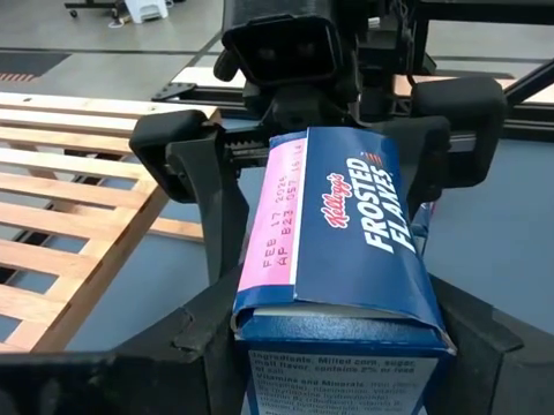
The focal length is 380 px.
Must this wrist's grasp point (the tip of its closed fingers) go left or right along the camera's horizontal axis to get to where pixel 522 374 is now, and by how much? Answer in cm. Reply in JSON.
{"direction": "right", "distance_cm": 2.1}

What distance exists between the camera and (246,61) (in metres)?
0.174

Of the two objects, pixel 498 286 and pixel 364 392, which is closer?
pixel 364 392

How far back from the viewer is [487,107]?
0.508 ft

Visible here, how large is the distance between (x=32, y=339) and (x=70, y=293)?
0.085ft

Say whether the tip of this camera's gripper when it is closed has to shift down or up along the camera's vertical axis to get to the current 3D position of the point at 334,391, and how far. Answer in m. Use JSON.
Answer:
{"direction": "down", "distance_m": 0.020}

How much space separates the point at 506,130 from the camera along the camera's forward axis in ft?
1.632

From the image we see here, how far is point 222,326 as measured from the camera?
0.069 metres

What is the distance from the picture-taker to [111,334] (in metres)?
0.363

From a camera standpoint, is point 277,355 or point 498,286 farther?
point 498,286

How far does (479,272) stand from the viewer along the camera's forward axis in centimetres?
36.1

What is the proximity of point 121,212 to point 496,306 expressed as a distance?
32.7cm

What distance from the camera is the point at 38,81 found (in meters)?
2.896

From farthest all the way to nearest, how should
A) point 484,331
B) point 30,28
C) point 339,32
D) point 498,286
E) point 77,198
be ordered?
point 30,28 > point 498,286 > point 77,198 > point 339,32 > point 484,331

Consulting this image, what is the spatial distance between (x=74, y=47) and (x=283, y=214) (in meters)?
3.910

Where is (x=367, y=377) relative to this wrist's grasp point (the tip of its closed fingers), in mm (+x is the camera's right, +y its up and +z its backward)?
(4, -15, 34)

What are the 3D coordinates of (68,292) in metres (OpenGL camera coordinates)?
(-0.107, -0.044, -0.195)

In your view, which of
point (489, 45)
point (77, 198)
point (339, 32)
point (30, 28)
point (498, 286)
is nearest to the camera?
point (339, 32)

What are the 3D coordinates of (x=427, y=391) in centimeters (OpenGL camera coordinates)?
(3.2, -3.9, -7.7)

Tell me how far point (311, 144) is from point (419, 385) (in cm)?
6.5

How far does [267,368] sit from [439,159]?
0.129 meters

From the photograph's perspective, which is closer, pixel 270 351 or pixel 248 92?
pixel 270 351

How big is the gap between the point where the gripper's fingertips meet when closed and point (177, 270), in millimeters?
328

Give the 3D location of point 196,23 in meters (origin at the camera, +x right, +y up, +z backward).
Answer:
(-0.722, 1.662, -3.407)

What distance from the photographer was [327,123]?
0.187m

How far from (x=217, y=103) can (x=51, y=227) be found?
17.67 inches

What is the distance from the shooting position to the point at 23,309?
0.189 metres
